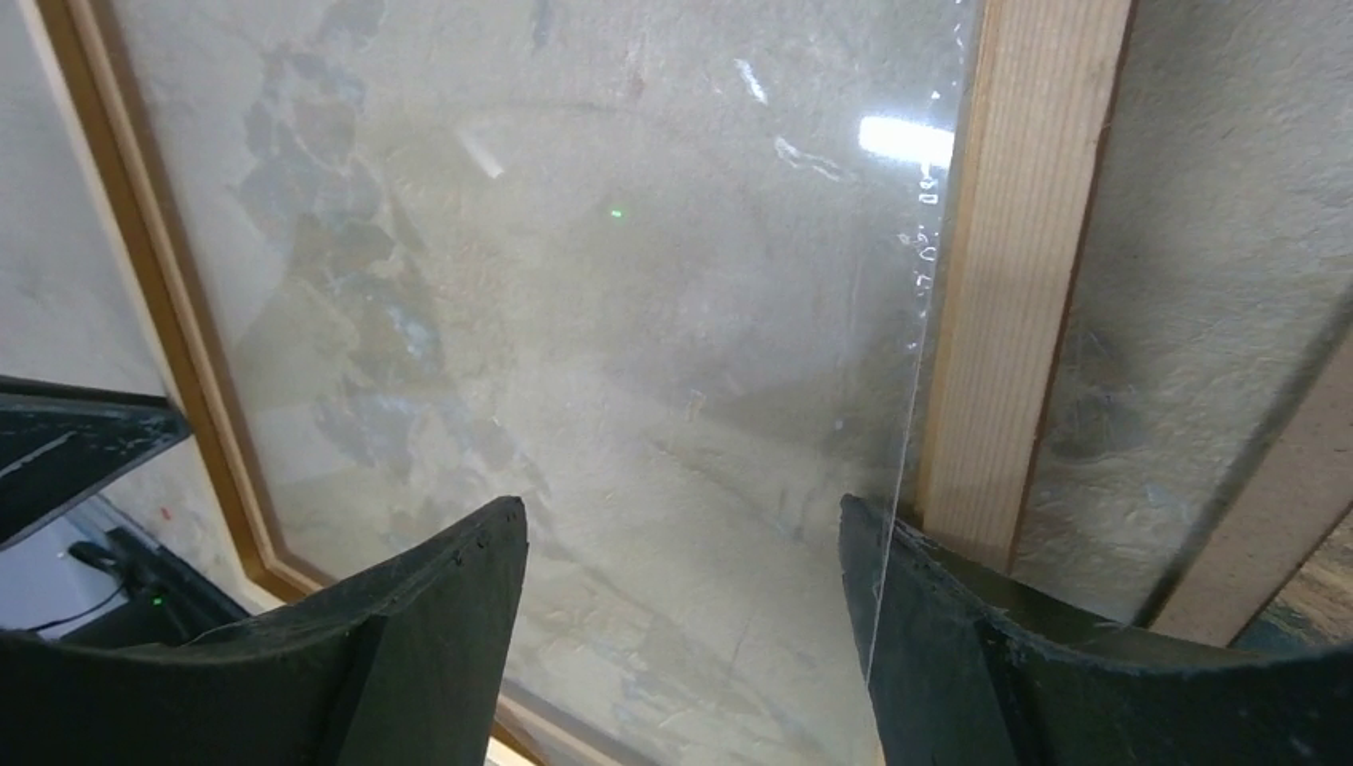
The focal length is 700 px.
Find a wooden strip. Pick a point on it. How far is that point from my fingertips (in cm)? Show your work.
Where the fingertips would meet: at (680, 516), depth ≈ 14.8 cm
Wooden strip: at (1050, 43), depth ≈ 9.1 cm
Forward = object depth - fingertip depth = 9.1 - 14.8 = -5.7 cm
Right of the fingertips ≈ 5.0 cm
Down from the fingertips ≈ -7.3 cm
Distance = sqrt(forward^2 + right^2 + down^2) = sqrt((-5.7)^2 + 5.0^2 + (-7.3)^2) = 10.5 cm
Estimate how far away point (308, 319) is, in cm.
25.0
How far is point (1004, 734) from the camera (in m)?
0.072
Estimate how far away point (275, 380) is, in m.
0.282
